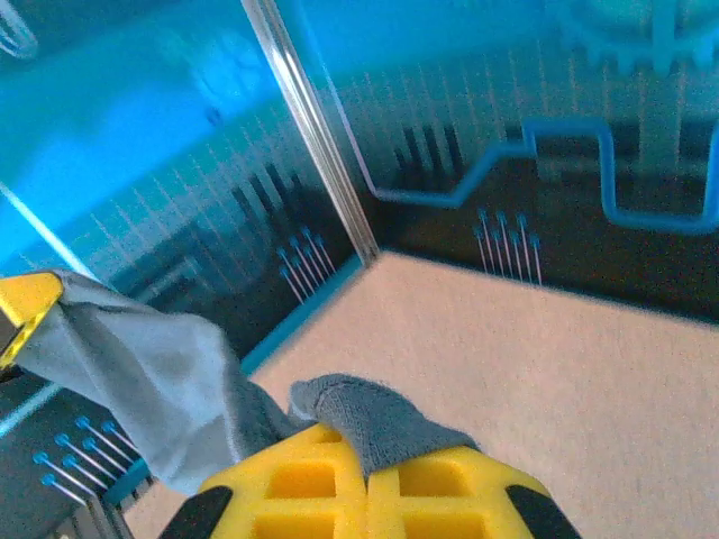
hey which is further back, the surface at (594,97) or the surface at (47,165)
The surface at (47,165).
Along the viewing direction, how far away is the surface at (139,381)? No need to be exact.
11 inches.
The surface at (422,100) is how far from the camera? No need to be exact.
28 inches.
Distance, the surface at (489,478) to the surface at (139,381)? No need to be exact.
11 inches.
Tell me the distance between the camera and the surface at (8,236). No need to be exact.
24 inches.
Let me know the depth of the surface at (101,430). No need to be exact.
29 inches.
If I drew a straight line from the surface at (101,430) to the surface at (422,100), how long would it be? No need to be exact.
30 inches.
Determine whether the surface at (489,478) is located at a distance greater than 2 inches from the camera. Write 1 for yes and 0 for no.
1
